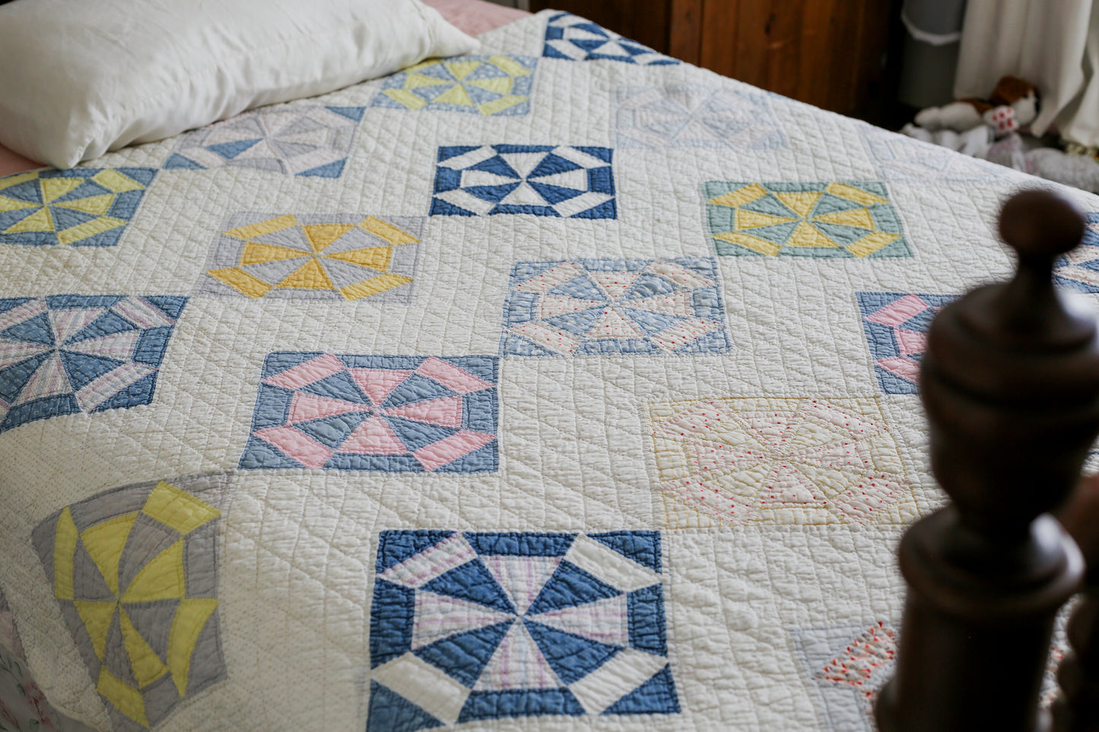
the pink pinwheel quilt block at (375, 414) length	25 cm.
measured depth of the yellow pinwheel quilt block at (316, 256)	184 cm.
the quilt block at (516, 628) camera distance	136 cm.
